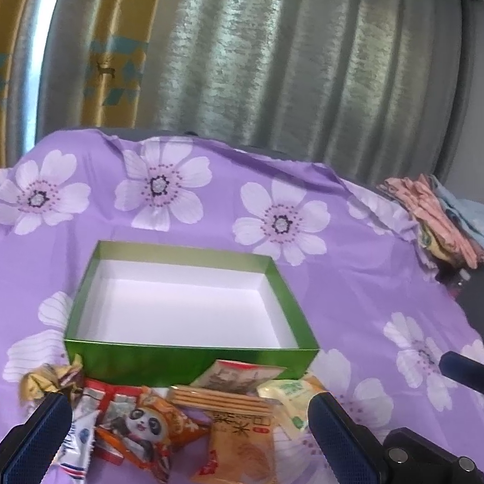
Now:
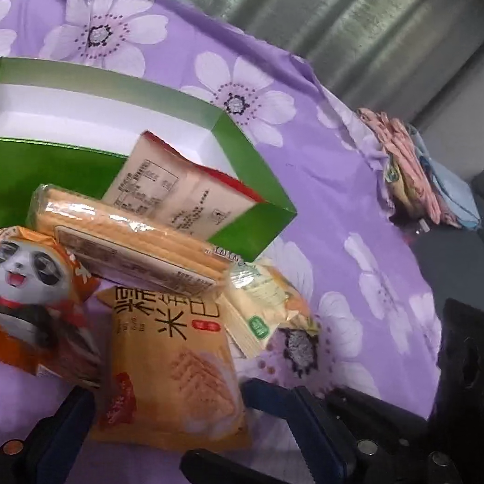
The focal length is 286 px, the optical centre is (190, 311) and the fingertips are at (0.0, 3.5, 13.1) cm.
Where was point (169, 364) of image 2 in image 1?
[237, 448]
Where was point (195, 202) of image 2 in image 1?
[251, 378]
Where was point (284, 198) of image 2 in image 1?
[312, 340]
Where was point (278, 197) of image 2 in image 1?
[308, 341]
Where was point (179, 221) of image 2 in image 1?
[244, 385]
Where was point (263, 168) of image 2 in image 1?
[299, 317]
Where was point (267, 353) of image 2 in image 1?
[309, 435]
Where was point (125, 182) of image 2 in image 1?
[213, 375]
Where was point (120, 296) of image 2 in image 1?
[215, 414]
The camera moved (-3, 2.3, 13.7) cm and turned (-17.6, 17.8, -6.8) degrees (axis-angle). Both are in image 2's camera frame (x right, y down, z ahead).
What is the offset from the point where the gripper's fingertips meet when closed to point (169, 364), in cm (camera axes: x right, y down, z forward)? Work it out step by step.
In image 1: (237, 448)
Lens distortion: too large to triangulate
Estimated depth ≈ 12.4 cm
Right of the camera = (x − centre x) × depth / focal length = (169 − 190) × 12.4 / 286 = -0.9 cm
Down from the camera = (y − centre y) × depth / focal length = (364 − 311) × 12.4 / 286 = 2.3 cm
From the fingertips = (right, down, depth) − fingertips = (-0.9, 2.3, 12.4) − (0.0, 3.5, 13.1) = (-0.9, -1.2, -0.7) cm
Would closing now pinch that exact spot? maybe
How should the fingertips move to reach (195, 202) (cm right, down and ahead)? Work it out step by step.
In image 1: (251, 378)
Lens distortion: too large to triangulate
Estimated depth ≈ 13.2 cm
Right of the camera ≈ 0.2 cm
Down from the camera ≈ -5.3 cm
From the fingertips = (right, down, depth) − fingertips = (0.2, -5.3, 13.2) − (0.0, 3.5, 13.1) = (0.2, -8.8, 0.1) cm
Would closing now pinch that exact spot? no
